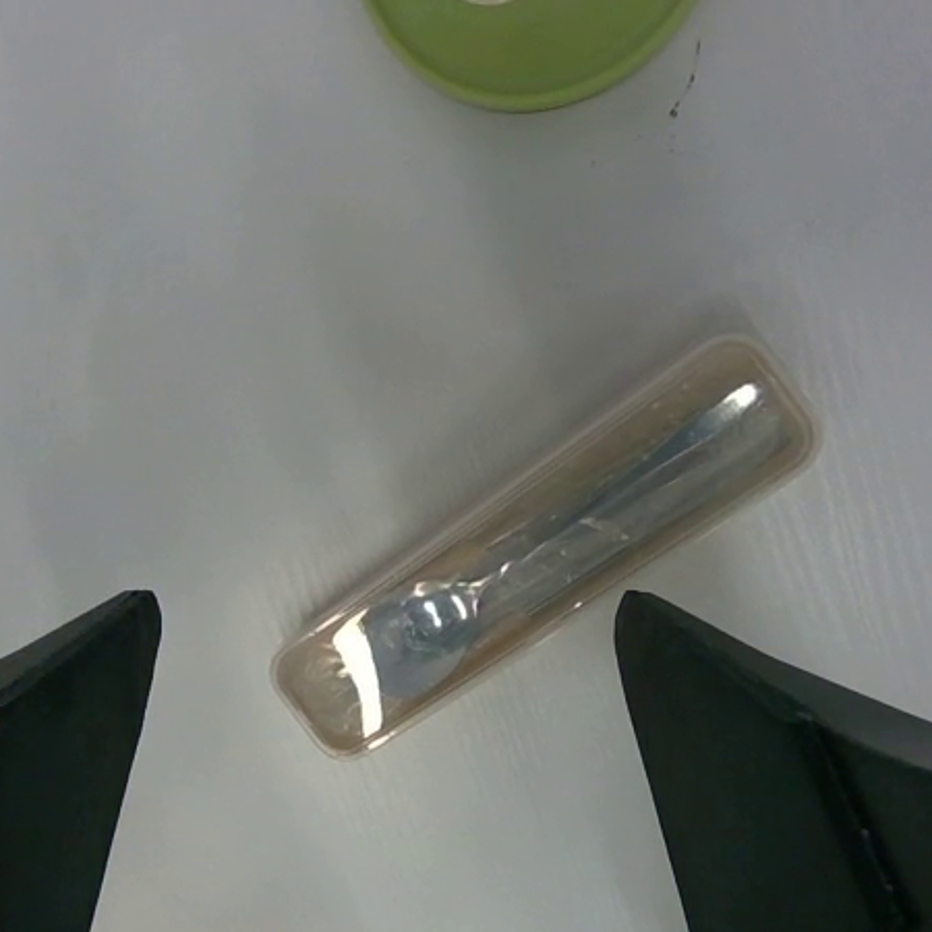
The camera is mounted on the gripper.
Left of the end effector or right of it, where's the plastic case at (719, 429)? Right, I think.
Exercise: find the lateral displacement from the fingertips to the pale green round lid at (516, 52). It comes to 4.1 centimeters right.
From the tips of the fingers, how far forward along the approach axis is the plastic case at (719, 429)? It's 10.4 centimeters.
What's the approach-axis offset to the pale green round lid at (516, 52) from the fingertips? Still 19.1 centimeters.
